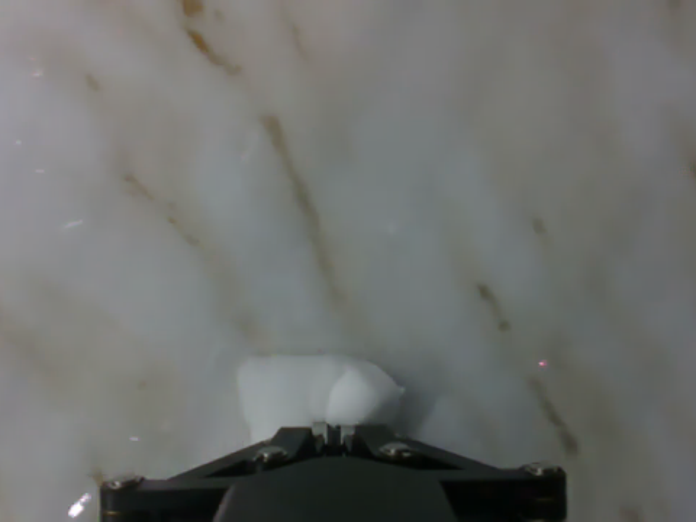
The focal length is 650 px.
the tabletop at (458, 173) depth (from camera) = 10 inches
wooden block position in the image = wooden block not found
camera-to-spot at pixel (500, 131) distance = 10 inches
